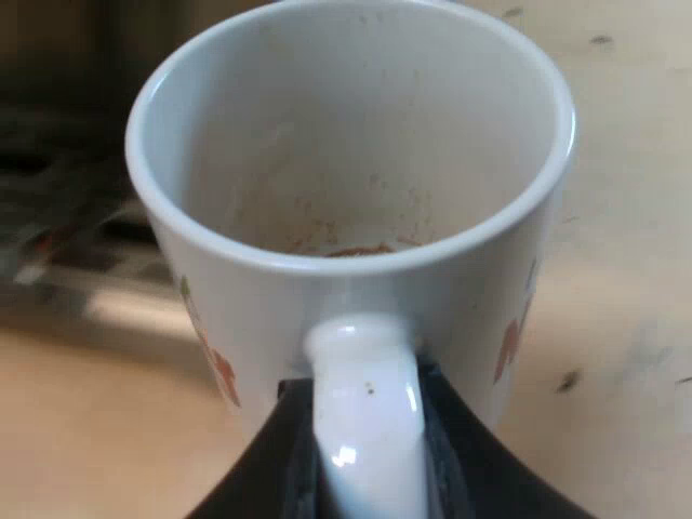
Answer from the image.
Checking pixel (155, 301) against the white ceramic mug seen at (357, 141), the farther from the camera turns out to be pixel (155, 301).
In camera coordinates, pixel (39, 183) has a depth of 36.8 centimetres.
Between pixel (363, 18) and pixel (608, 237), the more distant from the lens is pixel (608, 237).
